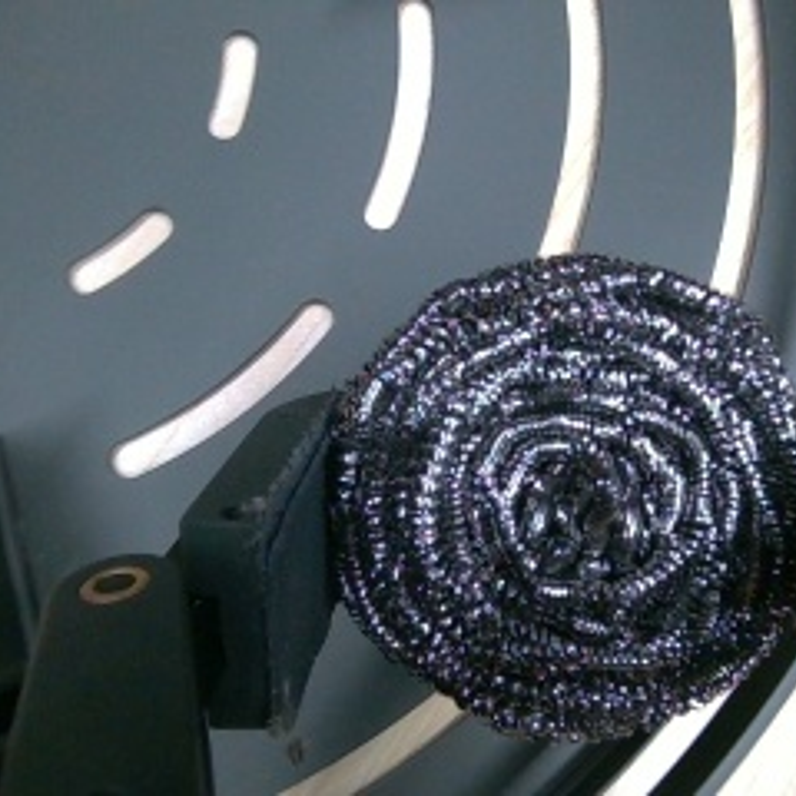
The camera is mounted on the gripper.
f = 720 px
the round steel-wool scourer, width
From the image, the width of the round steel-wool scourer is estimated at 2.1 inches.
